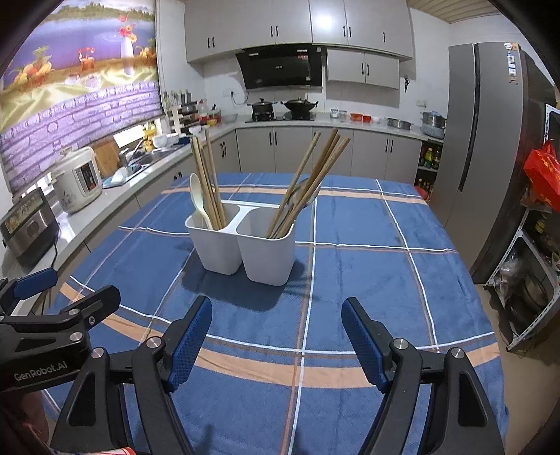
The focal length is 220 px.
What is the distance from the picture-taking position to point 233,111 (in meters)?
2.344

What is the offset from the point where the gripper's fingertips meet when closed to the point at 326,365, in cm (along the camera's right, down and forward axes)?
(5.7, 10.7, 8.8)

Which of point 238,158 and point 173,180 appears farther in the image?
point 238,158

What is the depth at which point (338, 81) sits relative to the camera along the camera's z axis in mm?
1905

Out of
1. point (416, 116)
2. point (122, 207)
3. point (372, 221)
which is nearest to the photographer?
point (372, 221)

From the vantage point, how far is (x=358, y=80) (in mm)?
1671

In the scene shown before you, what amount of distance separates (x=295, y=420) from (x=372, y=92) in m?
2.845

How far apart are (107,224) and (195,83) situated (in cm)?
225.2

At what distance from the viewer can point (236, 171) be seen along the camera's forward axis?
219.9 centimetres

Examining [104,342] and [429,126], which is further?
[429,126]

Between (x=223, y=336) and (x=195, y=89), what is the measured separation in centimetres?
278.8

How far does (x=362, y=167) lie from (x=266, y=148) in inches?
40.75

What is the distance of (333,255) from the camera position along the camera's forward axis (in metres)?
0.361

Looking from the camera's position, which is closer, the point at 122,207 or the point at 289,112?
the point at 122,207

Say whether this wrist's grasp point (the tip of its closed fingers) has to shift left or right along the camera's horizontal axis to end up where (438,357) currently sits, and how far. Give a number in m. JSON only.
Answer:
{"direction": "right", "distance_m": 0.069}

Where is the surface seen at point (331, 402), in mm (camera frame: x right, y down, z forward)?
(60, 174, 181)

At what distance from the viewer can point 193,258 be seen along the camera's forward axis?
0.373 m

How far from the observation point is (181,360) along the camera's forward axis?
0.244ft

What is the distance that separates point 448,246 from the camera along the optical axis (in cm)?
35.2

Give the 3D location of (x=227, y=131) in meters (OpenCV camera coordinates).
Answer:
(-0.466, -1.048, 1.815)

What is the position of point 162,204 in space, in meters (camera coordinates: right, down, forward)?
(-0.329, -0.109, 0.556)

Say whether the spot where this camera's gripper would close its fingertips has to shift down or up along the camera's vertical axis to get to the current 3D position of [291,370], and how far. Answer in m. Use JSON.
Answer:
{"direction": "down", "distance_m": 0.112}

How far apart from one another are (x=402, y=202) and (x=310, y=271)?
35.6cm

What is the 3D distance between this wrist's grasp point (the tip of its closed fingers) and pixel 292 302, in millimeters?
173

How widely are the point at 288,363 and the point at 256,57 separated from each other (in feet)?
8.552

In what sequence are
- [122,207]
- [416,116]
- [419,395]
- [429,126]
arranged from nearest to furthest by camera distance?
[419,395] → [122,207] → [429,126] → [416,116]

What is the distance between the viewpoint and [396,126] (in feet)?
6.344
